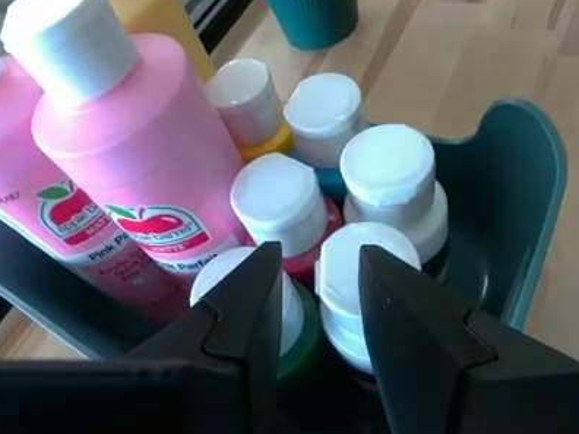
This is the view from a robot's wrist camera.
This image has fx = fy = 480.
estimated width of the small bottle at (127, 127): 4.5 cm
distance from the teal bin at (502, 165) to the small bottle at (127, 127): 13.6 cm
the small bottle at (127, 127) max extent: 9.0 cm
distance from camera to the yellow bottle at (241, 91): 17.4 cm
